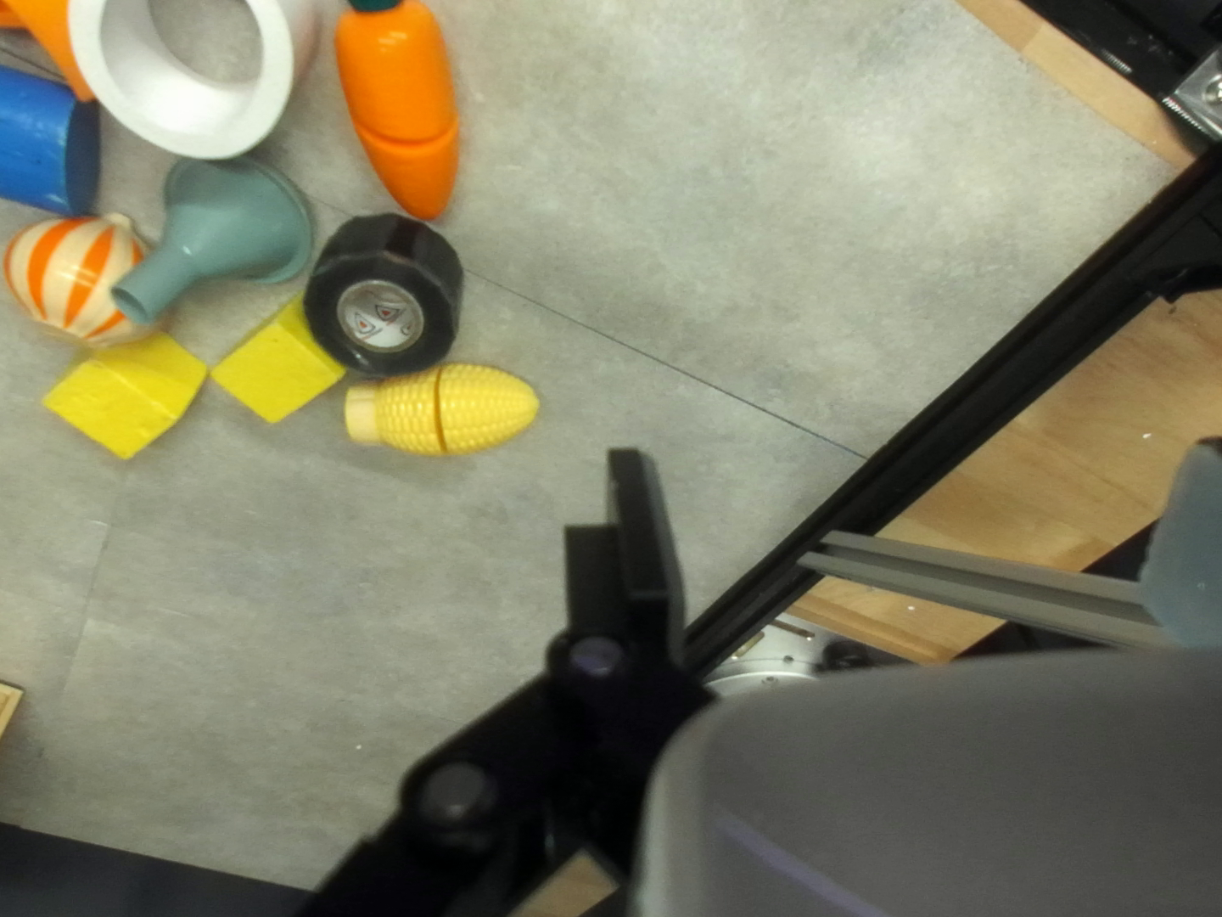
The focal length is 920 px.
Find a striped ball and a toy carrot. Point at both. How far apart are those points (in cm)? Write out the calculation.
Striped ball: at (72, 278), depth: about 30.9 cm
Toy carrot: at (404, 103), depth: about 27.9 cm
Offset in the image plane: about 12.7 cm
Depth offset = 30.9 - 27.9 = 3.0 cm
Total distance = sqrt(offset in the image plane^2 + depth offset^2) = sqrt(12.7^2 + 3.0^2) = 13.0 cm
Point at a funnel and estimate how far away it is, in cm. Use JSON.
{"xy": [226, 230], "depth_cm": 32.0}
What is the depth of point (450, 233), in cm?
34.4
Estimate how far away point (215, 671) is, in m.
0.548
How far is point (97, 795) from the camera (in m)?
0.660
